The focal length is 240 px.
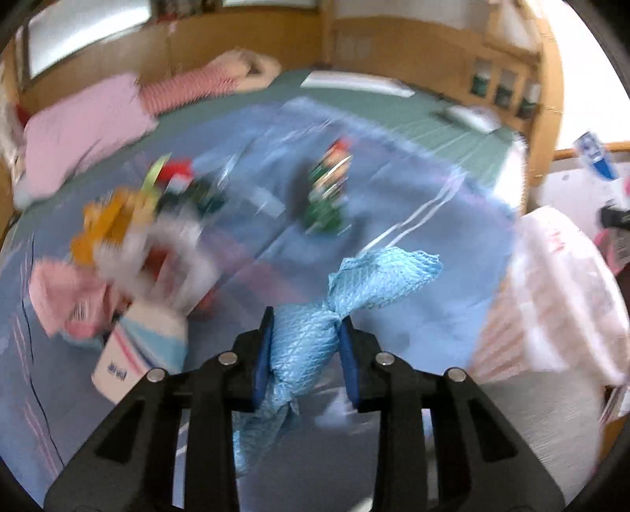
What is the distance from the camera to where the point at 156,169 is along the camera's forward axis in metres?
0.244

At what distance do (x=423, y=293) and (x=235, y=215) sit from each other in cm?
22.2

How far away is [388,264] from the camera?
120 millimetres

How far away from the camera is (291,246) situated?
0.243m

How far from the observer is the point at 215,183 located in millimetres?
249

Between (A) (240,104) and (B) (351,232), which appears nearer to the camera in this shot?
(B) (351,232)

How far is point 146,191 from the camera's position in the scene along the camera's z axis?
0.778ft

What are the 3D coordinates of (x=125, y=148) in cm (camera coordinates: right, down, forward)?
(-51.0, -29.5, 49.6)

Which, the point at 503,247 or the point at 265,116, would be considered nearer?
the point at 503,247

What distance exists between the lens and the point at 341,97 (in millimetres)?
704

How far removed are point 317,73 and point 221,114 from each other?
2.861ft

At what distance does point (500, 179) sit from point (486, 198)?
0.513 feet

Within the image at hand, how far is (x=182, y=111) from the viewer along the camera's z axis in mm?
679

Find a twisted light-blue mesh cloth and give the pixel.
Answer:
[315, 335]

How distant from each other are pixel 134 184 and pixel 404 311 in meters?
0.463

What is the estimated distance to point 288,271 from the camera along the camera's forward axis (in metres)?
0.225

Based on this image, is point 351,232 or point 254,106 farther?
point 254,106

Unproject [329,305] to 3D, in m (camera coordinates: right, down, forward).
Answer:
(0.012, 0.026, 0.116)

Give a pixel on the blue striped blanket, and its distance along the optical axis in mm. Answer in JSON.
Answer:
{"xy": [414, 311], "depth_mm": 190}
